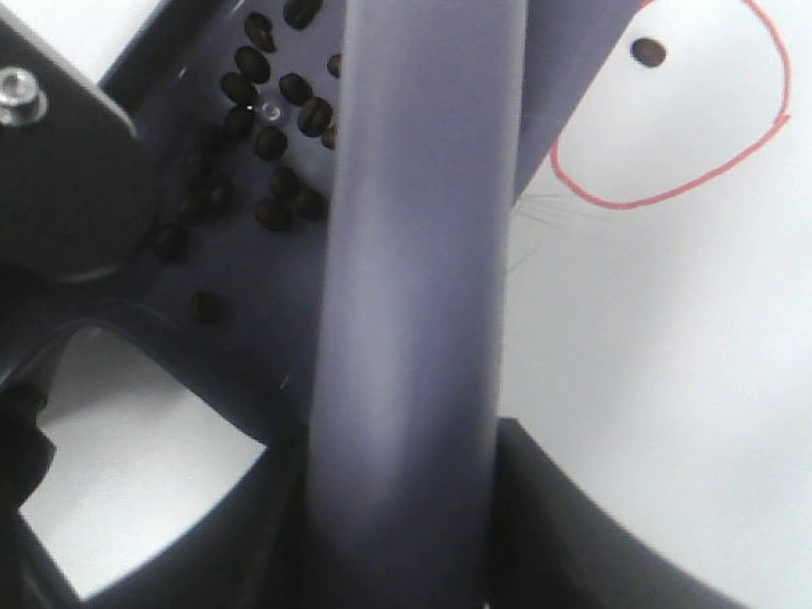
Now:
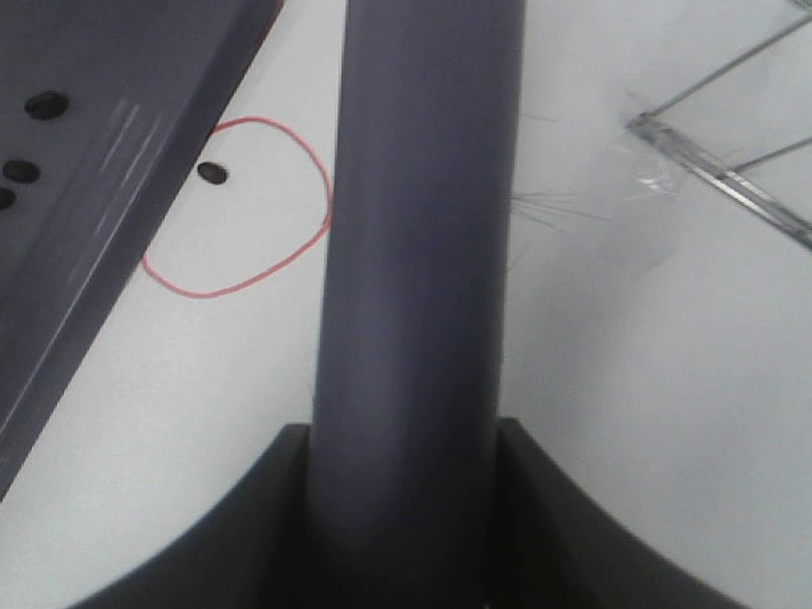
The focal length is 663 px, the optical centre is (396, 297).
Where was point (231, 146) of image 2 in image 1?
[662, 23]
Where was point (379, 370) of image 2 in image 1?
moved
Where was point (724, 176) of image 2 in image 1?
out of view
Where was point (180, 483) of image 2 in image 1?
[579, 420]
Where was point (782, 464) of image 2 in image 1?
out of view
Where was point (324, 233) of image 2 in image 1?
[768, 134]
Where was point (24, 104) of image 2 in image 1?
out of view
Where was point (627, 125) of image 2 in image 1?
out of view
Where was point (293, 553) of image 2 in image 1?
on the gripper
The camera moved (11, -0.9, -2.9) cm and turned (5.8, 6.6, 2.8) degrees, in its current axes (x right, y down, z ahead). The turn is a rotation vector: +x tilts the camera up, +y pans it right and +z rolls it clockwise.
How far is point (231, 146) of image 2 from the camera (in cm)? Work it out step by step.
Match in image 1: (662, 23)
Lens distortion: small
With the camera's turn undone = (662, 23) rotated by (-5.8, -6.6, -2.8) degrees = (558, 97)
Shift in x = 558 - 231 = 327 px
Pixels from centre = 558 - 396 = 162 px
Depth = (focal length * move right - pixels from centre * move ahead) / shift = (663 * 11 - 162 * (-2.9)) / 327 = (7293 - (-469.8)) / 327 = 7762.8 / 327 = 23.7 cm
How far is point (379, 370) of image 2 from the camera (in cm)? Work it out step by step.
Match in image 1: it moved, so can't triangulate
Depth: about 9.6 cm
